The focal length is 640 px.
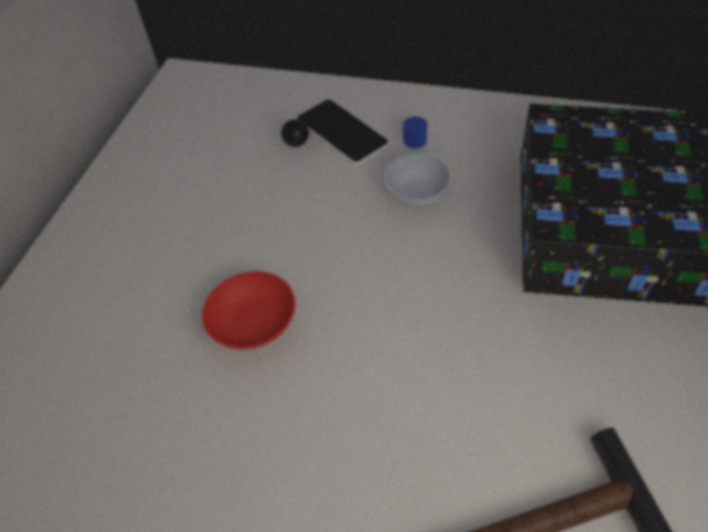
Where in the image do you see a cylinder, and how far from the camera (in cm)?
(415, 132), 87.5 cm

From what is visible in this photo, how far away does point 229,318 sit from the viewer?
2.426 ft

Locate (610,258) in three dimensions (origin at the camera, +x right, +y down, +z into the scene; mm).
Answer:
(272, -9, 665)

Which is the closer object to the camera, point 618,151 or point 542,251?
point 542,251

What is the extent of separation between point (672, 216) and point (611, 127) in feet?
0.498

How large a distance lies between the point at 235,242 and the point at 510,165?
1.247ft

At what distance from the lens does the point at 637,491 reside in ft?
1.857

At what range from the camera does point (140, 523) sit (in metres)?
0.614

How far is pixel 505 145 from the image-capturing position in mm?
892

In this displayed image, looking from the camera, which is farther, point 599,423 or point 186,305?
point 186,305

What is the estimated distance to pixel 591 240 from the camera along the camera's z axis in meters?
0.657

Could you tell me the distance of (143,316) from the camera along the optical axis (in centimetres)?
75.5

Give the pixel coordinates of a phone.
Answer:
(343, 132)

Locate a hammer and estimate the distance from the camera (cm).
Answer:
[526, 529], 55.7 cm

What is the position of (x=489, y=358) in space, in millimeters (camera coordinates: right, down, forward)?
(146, 98, 688)

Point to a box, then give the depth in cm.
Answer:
(643, 208), 67.9 cm

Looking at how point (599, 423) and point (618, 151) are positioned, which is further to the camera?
point (618, 151)

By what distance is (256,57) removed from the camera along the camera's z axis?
210.5 centimetres

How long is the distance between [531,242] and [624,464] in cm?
24.0

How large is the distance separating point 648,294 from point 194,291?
20.49 inches

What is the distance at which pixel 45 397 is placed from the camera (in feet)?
2.300
